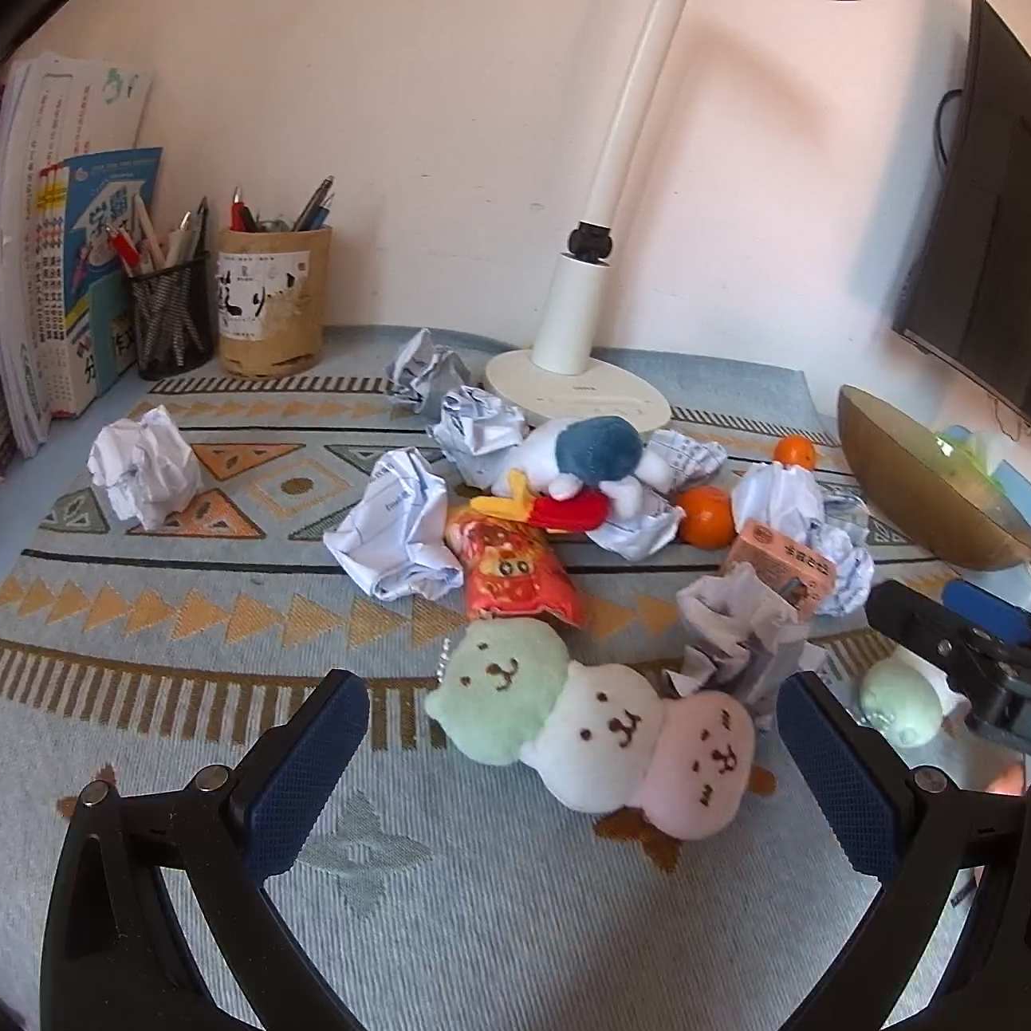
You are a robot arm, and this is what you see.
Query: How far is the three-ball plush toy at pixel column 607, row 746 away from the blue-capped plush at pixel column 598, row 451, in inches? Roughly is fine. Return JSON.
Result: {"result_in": 5}
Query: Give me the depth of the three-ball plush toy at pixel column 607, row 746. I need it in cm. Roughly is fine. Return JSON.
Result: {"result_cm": 14}
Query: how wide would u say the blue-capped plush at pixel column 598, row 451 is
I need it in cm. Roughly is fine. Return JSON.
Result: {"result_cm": 4}
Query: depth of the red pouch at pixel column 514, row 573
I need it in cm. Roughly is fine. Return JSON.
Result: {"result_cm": 19}
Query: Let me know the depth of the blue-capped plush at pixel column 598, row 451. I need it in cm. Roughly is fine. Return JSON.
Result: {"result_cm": 21}
